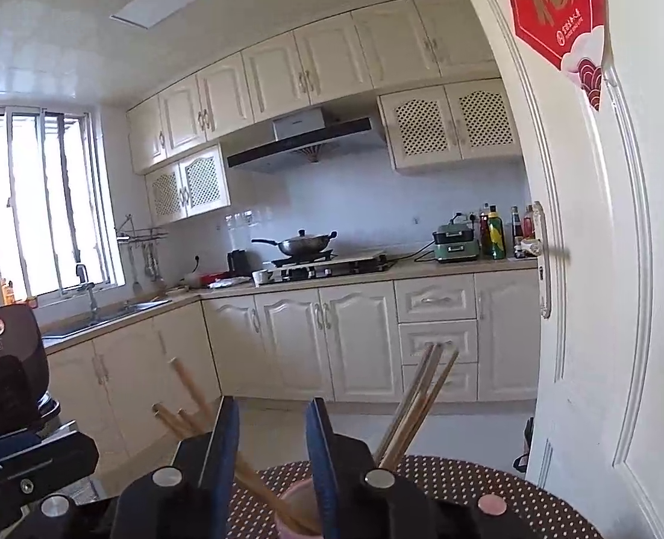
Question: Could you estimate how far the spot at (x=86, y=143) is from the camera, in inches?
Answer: 83

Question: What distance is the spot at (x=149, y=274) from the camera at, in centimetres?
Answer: 247

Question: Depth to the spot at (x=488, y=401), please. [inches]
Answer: 68

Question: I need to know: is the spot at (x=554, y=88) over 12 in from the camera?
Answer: Yes.

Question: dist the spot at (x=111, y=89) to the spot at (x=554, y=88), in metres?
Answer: 2.54

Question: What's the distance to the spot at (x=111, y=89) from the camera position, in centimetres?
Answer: 200

